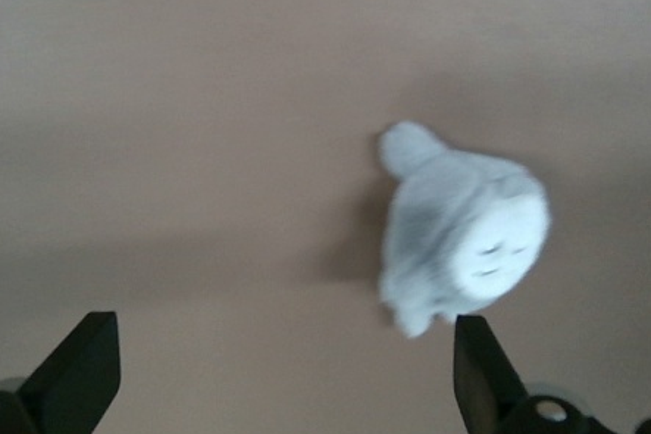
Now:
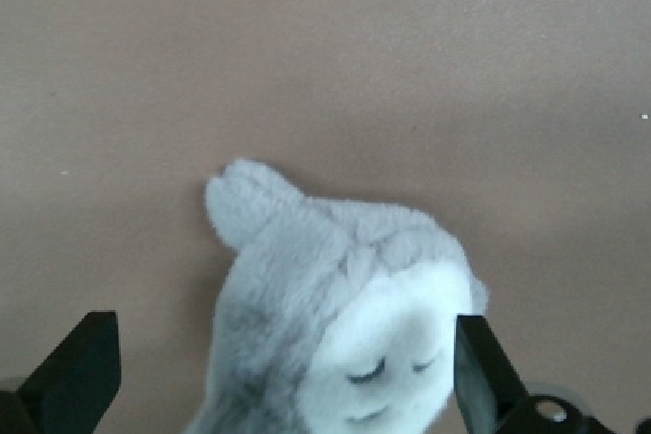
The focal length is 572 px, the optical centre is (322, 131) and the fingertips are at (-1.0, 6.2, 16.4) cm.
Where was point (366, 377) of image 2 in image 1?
[487, 252]
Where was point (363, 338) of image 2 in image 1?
[487, 232]
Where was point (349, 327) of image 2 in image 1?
[480, 225]
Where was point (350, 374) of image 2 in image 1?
[478, 250]
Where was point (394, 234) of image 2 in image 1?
[506, 176]
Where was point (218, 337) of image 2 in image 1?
[398, 225]
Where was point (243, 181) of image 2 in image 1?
[407, 135]
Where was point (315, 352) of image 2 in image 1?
[461, 236]
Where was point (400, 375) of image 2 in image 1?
[507, 254]
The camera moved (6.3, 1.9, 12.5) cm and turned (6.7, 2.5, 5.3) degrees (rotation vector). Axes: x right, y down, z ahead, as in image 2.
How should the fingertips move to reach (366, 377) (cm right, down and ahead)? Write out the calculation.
Same point in image 1: (487, 252)
Lens distortion: small
Without the rotation = (487, 252) rotated by (-6.7, -2.5, -5.3) degrees = (479, 307)
Shift in x = 479 - 366 = 113 px
Pixels from centre = 479 - 322 = 157 px
Depth = (focal length × move right - pixels from centre × move ahead) / shift = (572 × 6.3 - 157 × 12.5) / 113 = (3603.6 - 1962.5) / 113 = 1641.1 / 113 = 14.5 cm
Right of the camera = (x - centre x) × depth / focal length = (366 - 322) × 14.5 / 572 = 1.1 cm
Down from the camera = (y - centre y) × depth / focal length = (377 - 131) × 14.5 / 572 = 6.2 cm
From the fingertips = (right, down, depth) - fingertips = (1.1, 6.2, 14.5) - (-1.0, 6.2, 16.4) = (2.1, 0.0, -1.9) cm
If I closed now, would that point be between the fingertips? maybe
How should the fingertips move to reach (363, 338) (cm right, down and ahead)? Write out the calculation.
Same point in image 1: (487, 232)
Lens distortion: small
Without the rotation = (487, 232) rotated by (-6.7, -2.5, -5.3) degrees = (476, 286)
Shift in x = 476 - 363 = 113 px
Pixels from centre = 476 - 322 = 154 px
Depth = (focal length × move right - pixels from centre × move ahead) / shift = (572 × 6.3 - 154 × 12.5) / 113 = (3603.6 - 1925) / 113 = 1678.6 / 113 = 14.9 cm
Right of the camera = (x - centre x) × depth / focal length = (363 - 322) × 14.9 / 572 = 1.1 cm
Down from the camera = (y - centre y) × depth / focal length = (338 - 131) × 14.9 / 572 = 5.4 cm
From the fingertips = (right, down, depth) - fingertips = (1.1, 5.4, 14.9) - (-1.0, 6.2, 16.4) = (2.1, -0.8, -1.5) cm
If I closed now, would that point be between the fingertips? maybe
